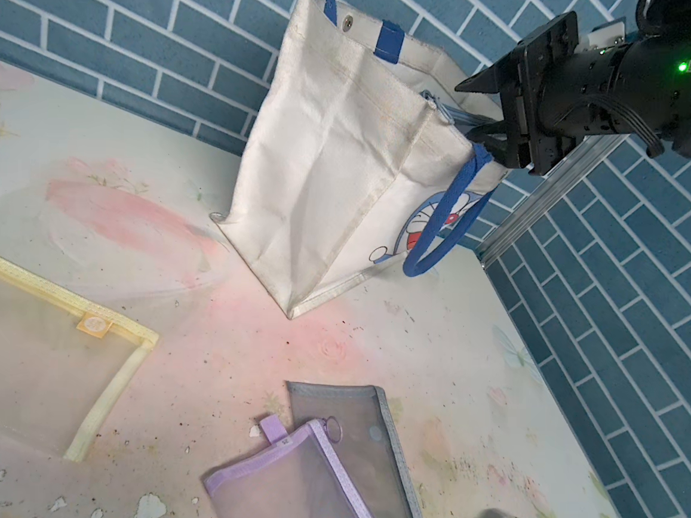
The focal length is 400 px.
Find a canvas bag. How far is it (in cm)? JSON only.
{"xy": [356, 152], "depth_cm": 36.6}
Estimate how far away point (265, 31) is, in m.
0.502
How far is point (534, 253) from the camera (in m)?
0.830
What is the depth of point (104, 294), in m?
0.347
